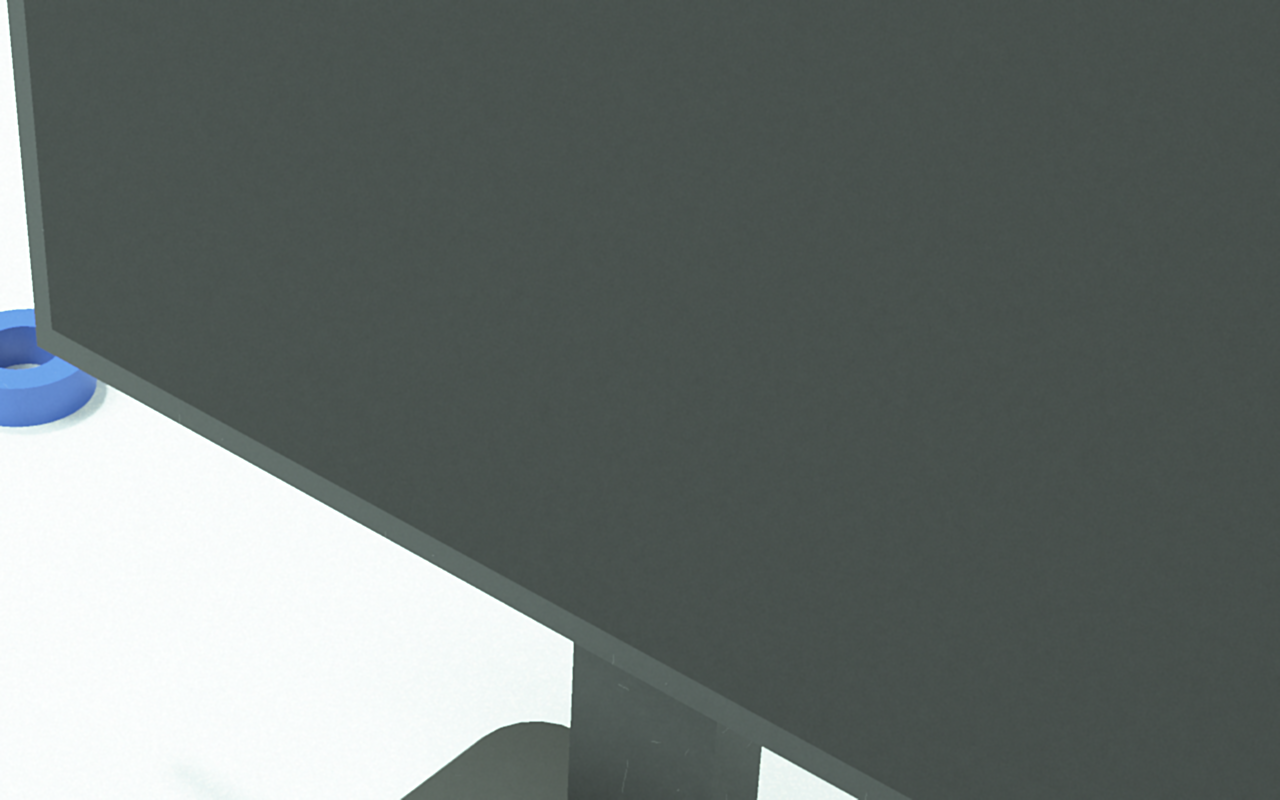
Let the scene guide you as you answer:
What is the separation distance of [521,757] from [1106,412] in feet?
1.236

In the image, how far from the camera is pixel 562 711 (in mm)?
1069

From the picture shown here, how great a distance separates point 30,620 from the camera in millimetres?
1098

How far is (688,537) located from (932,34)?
0.190 meters

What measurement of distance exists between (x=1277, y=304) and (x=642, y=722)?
0.294 m

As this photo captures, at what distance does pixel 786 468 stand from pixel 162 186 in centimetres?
23.8

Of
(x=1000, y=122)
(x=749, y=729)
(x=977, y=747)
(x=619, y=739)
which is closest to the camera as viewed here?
(x=1000, y=122)

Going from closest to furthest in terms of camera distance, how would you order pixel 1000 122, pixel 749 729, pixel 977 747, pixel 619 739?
pixel 1000 122, pixel 977 747, pixel 749 729, pixel 619 739

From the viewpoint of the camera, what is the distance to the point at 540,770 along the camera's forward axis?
40.46 inches

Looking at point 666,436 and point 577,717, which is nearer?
point 666,436

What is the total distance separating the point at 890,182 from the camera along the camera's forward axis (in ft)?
2.372

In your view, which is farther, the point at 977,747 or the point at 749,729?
the point at 749,729

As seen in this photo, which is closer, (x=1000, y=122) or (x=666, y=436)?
(x=1000, y=122)

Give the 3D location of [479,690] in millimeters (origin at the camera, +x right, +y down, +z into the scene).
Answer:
(-58, 105, 1076)

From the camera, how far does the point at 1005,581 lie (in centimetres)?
75.7

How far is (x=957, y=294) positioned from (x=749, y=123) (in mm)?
69

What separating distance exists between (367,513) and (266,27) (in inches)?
6.31

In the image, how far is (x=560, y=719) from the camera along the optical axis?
41.94 inches

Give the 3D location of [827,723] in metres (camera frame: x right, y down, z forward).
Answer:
(0.052, 0.090, 0.824)

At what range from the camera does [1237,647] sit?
0.717 m

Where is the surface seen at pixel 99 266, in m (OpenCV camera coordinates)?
(-0.174, -0.043, 0.954)

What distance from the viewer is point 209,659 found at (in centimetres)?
108.4

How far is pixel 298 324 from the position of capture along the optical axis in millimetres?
900
